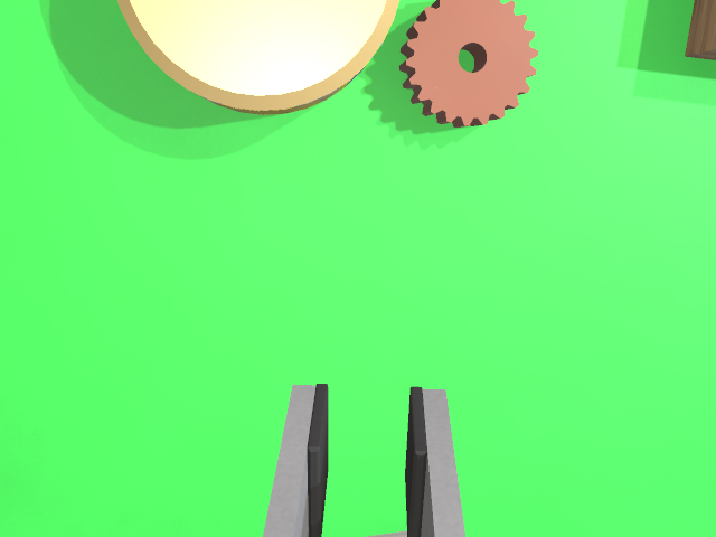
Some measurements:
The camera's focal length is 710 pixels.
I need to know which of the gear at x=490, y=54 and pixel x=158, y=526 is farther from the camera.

Comparing the gear at x=490, y=54 with pixel x=158, y=526, the object at greater depth is pixel x=158, y=526.

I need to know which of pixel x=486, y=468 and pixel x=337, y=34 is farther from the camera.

Comparing pixel x=486, y=468 with pixel x=337, y=34, the object at greater depth is pixel x=486, y=468.

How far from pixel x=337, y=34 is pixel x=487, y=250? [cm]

Between pixel x=487, y=250 and pixel x=337, y=34, the distance is 9.6 cm.

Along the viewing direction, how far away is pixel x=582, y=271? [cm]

Pixel x=582, y=271 is at a depth of 26.1 cm.

